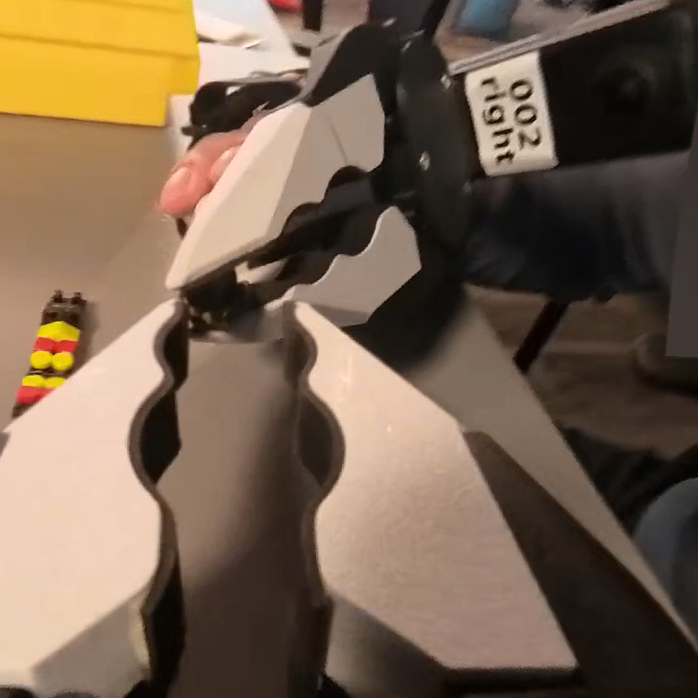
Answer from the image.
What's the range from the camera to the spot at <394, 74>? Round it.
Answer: 0.21 m.
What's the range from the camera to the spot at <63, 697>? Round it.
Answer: 0.06 m.
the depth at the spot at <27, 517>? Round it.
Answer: 0.07 m.
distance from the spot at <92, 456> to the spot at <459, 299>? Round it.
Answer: 0.29 m.
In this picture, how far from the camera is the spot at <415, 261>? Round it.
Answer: 0.22 m.
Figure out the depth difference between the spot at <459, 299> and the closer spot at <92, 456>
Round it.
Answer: 0.27 m.
